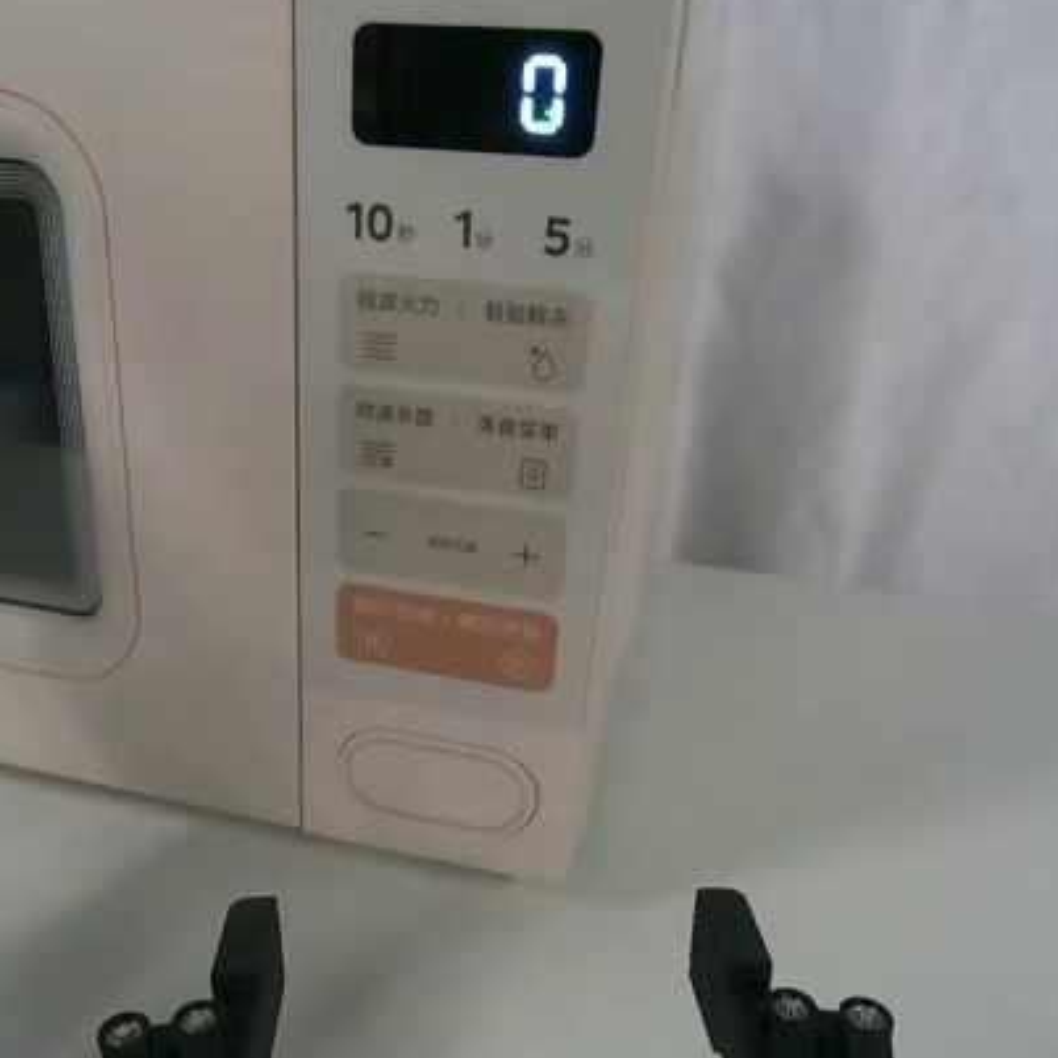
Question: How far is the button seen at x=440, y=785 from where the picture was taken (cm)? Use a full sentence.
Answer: Looking through the camera, the button seen at x=440, y=785 is about 29.1 centimetres away.

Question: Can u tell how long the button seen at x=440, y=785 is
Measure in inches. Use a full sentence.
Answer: The actual length of the button seen at x=440, y=785 is close to 2.2 inches.

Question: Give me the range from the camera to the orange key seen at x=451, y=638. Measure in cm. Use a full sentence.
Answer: Along the camera's viewing axis, the orange key seen at x=451, y=638 is 27.0 centimetres out.

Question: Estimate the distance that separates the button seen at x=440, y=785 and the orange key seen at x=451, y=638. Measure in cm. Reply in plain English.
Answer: Straight-line distance, the button seen at x=440, y=785 to the orange key seen at x=451, y=638: 4.7 centimetres.

